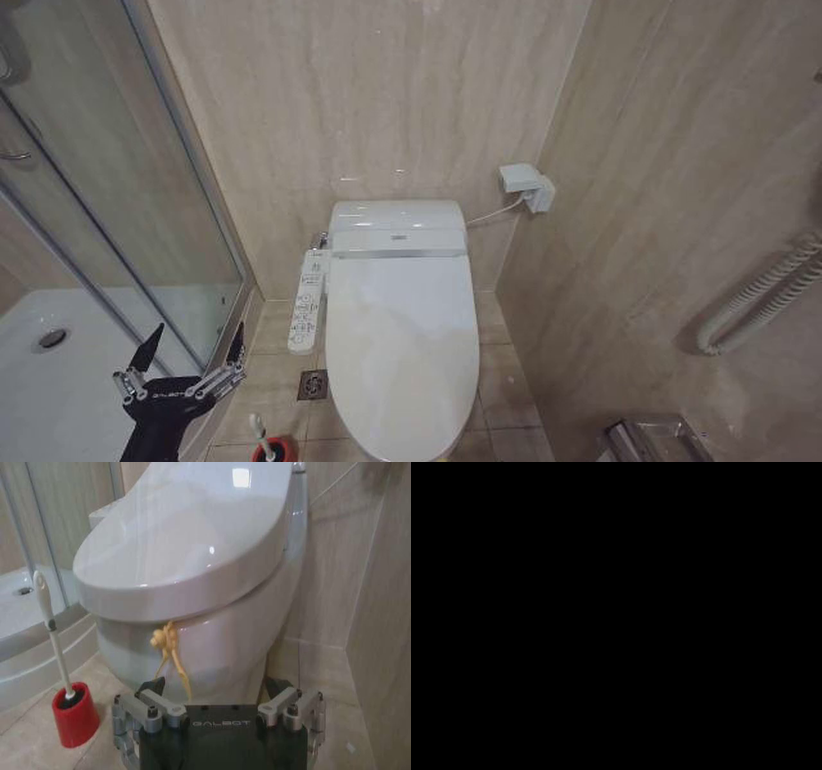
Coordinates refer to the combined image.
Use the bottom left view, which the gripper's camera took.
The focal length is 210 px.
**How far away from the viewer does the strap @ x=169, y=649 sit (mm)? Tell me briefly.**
Along the camera's viewing axis, the strap @ x=169, y=649 is 251 millimeters out.

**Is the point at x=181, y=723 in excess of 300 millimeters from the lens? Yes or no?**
No

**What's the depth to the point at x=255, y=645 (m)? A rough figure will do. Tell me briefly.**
The estimated depth of the point at x=255, y=645 from the camera is 0.33 meters.

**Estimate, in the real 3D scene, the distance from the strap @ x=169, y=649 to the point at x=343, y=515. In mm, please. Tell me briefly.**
The estimated distance from the point at x=343, y=515 to the strap @ x=169, y=649 is 737 millimeters.

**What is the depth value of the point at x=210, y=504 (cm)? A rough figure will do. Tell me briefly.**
From where the picture was taken, the point at x=210, y=504 is about 37 centimeters away.

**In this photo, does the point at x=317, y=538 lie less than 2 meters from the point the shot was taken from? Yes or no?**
Yes

